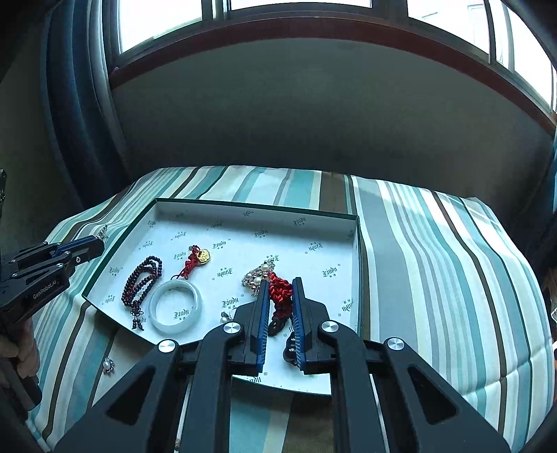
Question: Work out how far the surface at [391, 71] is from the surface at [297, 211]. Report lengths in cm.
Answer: 55.1 centimeters

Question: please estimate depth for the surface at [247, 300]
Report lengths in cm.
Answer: 22.9 centimeters

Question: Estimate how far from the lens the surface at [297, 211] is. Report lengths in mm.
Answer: 285 millimeters

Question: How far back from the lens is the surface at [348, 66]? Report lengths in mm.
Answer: 445 millimeters

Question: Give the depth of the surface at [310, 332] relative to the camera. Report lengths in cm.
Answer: 7.6 centimeters

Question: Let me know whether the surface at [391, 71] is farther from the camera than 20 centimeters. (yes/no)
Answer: yes

